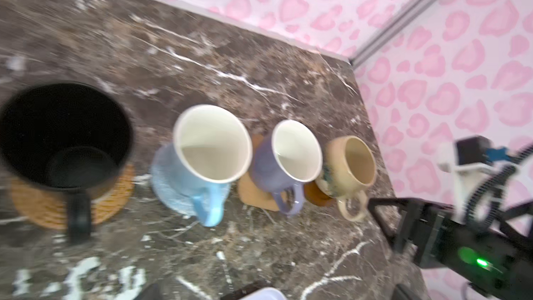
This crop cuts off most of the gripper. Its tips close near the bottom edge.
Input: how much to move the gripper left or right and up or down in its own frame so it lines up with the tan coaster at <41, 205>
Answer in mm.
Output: left by 235 / down by 58
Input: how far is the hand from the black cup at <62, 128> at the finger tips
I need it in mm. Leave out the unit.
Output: 266
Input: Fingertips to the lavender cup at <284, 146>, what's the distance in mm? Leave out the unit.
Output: 295
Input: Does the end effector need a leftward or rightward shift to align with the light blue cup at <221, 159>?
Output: left
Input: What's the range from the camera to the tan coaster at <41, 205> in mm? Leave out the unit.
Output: 242
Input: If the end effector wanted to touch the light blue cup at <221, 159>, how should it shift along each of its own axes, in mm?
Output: left by 68 / down by 53 / forward by 226
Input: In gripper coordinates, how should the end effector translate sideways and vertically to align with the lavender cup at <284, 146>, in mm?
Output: right by 20 / down by 62
